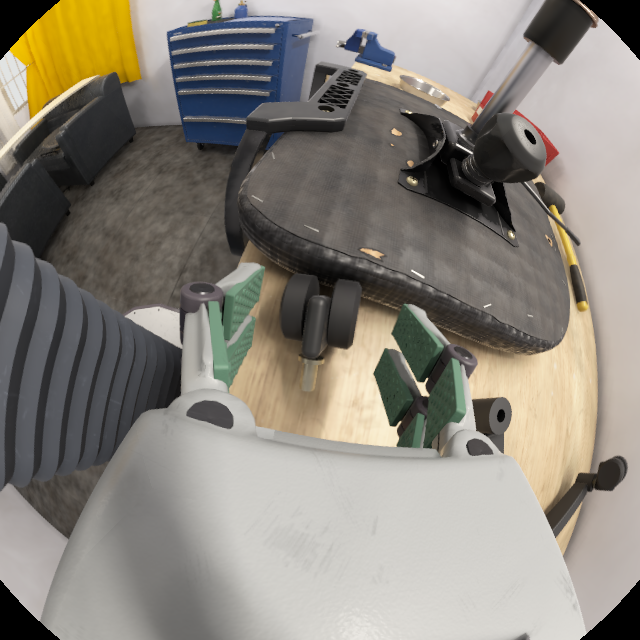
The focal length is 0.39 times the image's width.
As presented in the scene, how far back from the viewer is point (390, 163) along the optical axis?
21.1cm

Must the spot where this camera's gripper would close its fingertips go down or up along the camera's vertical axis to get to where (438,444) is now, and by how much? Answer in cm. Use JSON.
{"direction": "down", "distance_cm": 2.6}

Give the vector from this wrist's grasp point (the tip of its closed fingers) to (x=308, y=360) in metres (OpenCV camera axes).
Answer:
(-0.010, 0.018, 0.031)

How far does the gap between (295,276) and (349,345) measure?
61mm

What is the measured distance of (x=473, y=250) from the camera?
0.194m

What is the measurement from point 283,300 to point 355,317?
48mm

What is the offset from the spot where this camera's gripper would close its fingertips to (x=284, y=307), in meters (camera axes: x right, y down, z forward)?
(-0.026, -0.017, 0.033)

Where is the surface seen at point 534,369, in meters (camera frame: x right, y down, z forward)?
(0.290, 0.067, 0.243)

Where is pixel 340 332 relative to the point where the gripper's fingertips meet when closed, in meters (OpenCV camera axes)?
(0.011, 0.000, 0.031)

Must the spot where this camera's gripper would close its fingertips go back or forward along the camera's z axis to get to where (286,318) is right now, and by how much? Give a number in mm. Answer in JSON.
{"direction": "forward", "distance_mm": 35}

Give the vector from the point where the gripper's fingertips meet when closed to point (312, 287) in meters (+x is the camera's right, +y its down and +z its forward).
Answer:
(-0.008, -0.031, 0.042)

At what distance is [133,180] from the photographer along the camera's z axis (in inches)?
48.15

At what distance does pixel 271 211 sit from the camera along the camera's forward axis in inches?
6.59

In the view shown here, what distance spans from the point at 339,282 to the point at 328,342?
0.137ft

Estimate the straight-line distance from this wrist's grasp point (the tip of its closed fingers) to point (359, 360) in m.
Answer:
0.089

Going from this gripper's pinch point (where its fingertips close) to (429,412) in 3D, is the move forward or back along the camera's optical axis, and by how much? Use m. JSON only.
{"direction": "back", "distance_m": 0.049}

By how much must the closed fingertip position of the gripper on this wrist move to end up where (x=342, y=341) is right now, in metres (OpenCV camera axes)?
(0.012, 0.006, 0.035)

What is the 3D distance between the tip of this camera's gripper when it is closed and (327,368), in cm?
7.9

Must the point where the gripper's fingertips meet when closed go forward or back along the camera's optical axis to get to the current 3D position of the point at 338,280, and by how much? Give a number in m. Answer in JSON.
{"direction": "forward", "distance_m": 0.042}

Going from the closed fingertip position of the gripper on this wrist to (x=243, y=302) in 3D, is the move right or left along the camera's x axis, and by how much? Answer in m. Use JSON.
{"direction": "left", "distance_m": 0.034}
